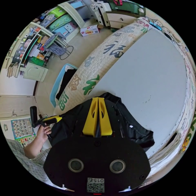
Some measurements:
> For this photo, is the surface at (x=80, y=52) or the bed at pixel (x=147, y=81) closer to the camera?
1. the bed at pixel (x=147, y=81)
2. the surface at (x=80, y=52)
1
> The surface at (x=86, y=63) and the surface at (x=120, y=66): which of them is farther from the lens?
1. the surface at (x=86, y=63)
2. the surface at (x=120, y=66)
1
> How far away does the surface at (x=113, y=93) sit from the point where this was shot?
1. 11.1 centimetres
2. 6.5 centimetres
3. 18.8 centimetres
3
